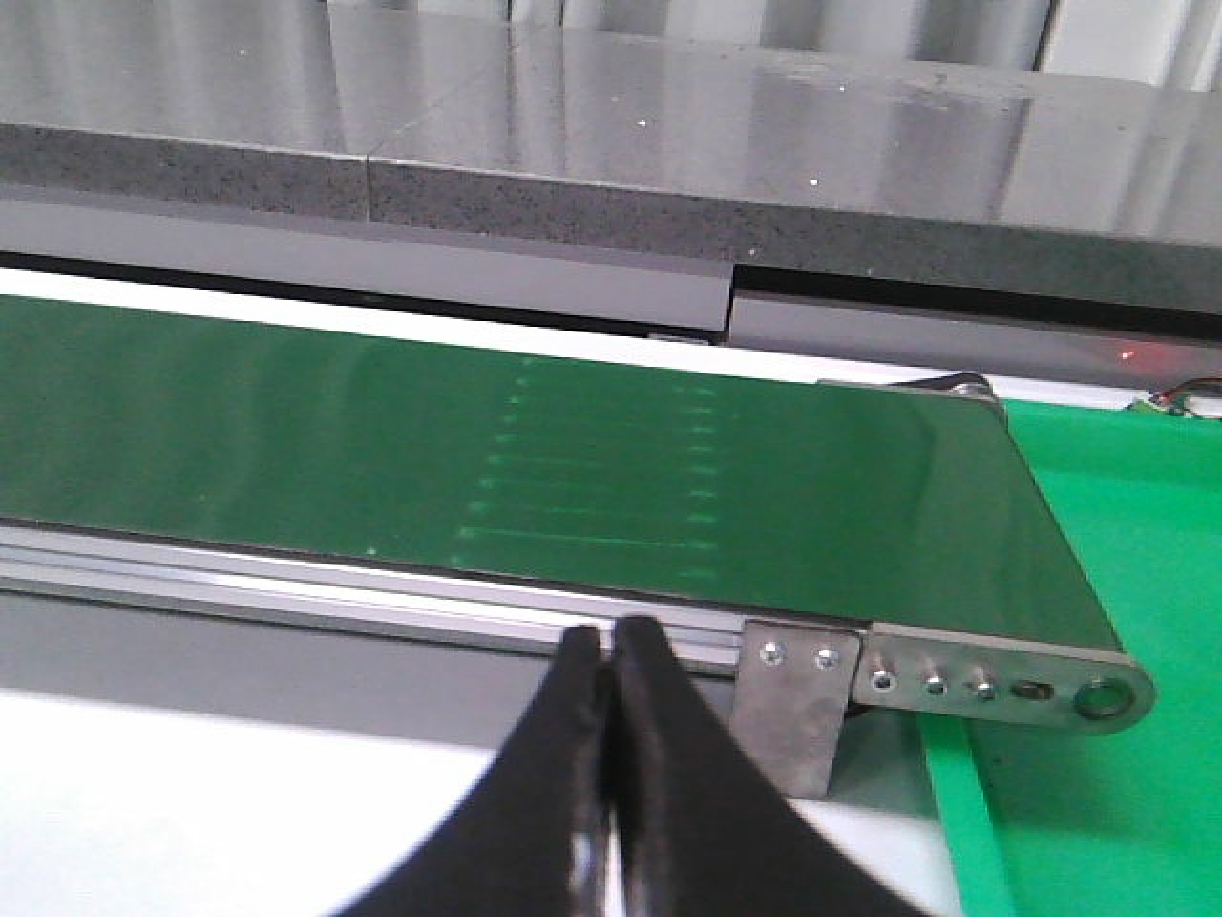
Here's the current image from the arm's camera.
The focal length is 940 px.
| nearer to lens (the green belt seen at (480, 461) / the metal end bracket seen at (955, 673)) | The metal end bracket. |
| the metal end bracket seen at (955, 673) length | 8.2 cm. |
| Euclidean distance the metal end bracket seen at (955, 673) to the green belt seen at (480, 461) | 16.6 cm. |
